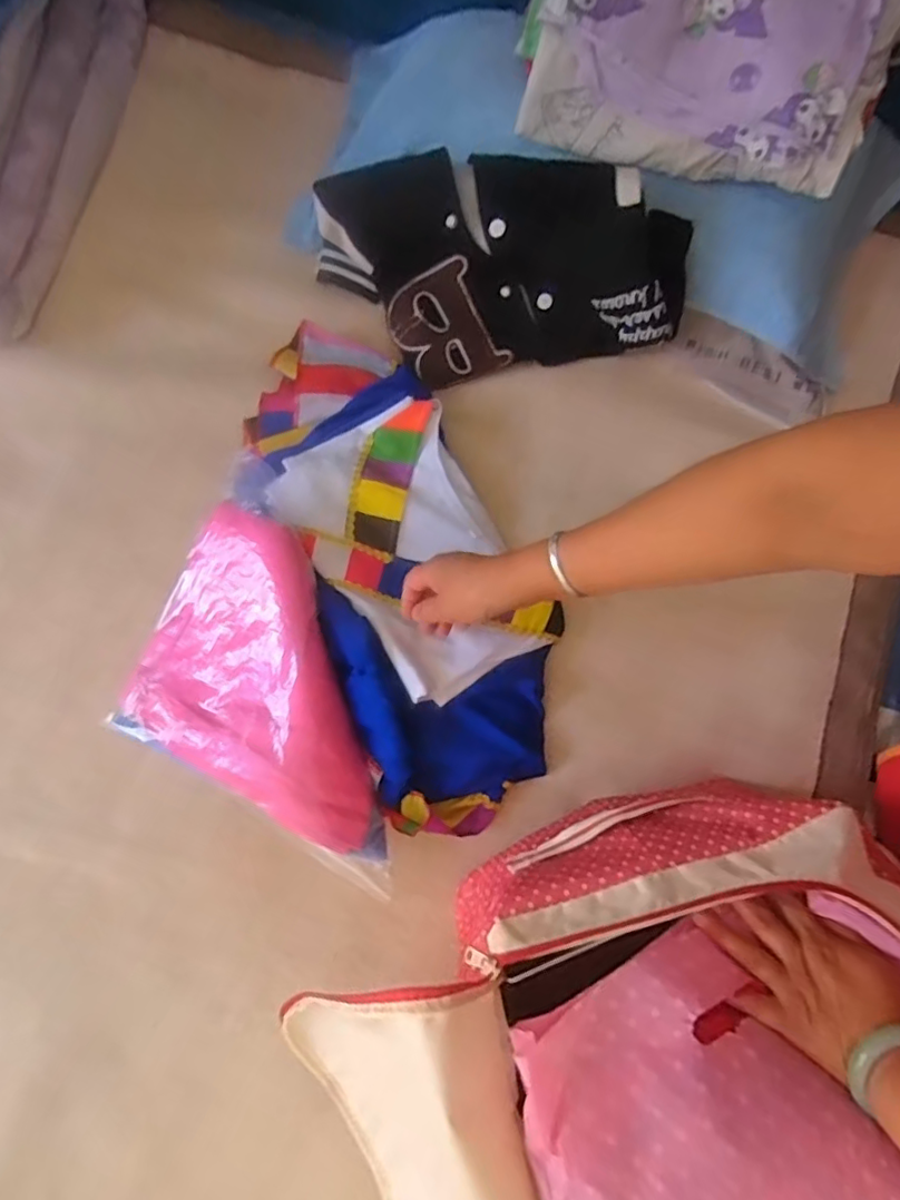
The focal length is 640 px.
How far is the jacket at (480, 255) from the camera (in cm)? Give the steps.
Opposite edges: (333, 284), (681, 217)
True span ≈ 37.4 cm
Apparent span = √((681 - 333)² + (284 - 217)²) = 354 px
Depth = focal length × true span / apparent span = 640 × 37.4 / 354 = 67.6 cm
